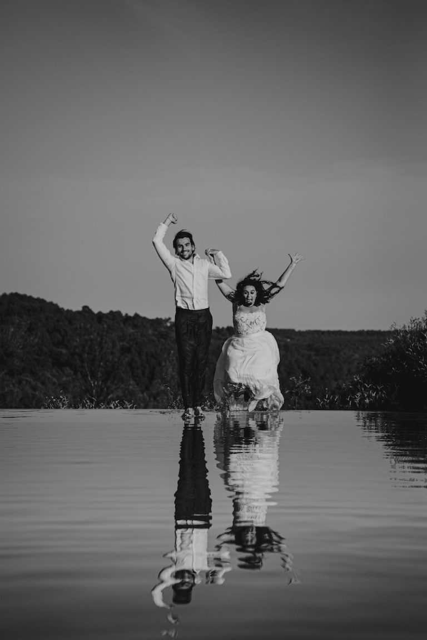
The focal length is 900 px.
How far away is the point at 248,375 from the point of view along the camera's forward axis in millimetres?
13656

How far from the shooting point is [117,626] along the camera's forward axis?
7.29 feet

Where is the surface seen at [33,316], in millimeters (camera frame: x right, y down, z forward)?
(-10353, -175, 51625)

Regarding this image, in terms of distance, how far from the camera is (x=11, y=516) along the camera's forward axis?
394 cm

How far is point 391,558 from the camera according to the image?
306 cm

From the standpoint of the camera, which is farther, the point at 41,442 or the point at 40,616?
the point at 41,442

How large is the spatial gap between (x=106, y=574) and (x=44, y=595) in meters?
0.30

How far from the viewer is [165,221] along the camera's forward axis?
11.4 meters

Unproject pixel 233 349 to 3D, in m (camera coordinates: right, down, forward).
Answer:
(0.30, 0.46, 13.87)

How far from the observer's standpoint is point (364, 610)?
2369 mm

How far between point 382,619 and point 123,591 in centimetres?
74

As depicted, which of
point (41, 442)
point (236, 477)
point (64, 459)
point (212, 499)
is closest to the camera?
point (212, 499)

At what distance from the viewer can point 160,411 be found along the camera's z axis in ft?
49.7

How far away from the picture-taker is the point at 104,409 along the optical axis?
1611 cm

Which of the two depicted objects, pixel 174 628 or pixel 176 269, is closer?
pixel 174 628

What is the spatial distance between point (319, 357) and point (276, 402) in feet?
87.9

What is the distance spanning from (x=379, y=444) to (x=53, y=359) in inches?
1412

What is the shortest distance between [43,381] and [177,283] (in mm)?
27692

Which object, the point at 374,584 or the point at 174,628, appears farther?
the point at 374,584

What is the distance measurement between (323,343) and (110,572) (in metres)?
48.1

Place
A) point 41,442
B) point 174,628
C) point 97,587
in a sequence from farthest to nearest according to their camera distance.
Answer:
1. point 41,442
2. point 97,587
3. point 174,628

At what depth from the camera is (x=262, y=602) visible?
243 centimetres

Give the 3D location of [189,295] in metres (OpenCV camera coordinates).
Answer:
(-0.31, -0.33, 11.83)
